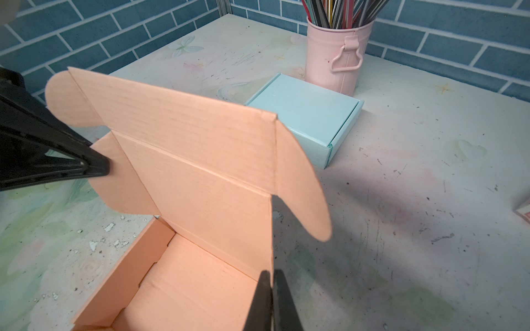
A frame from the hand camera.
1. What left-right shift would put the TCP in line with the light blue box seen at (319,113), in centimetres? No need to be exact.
right by 8
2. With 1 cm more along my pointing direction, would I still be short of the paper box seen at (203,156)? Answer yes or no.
yes
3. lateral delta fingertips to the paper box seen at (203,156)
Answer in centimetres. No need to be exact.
left by 3
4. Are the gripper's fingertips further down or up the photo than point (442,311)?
up
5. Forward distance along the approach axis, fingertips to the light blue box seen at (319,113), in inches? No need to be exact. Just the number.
9
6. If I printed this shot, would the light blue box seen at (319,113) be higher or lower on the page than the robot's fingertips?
higher
